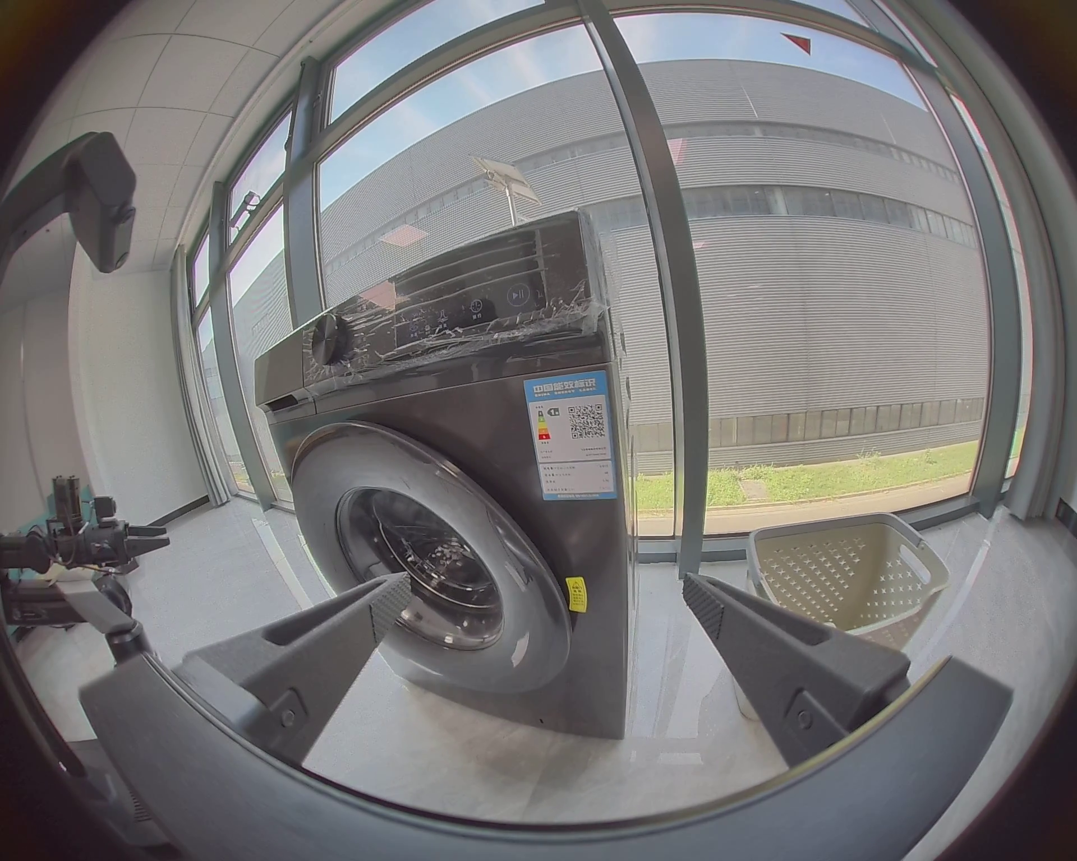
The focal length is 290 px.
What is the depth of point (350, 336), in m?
0.272
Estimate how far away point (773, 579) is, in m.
0.472
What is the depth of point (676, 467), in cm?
77.5
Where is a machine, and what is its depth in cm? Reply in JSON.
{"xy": [446, 417], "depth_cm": 26.5}
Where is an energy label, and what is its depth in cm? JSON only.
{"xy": [570, 408], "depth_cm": 22.8}
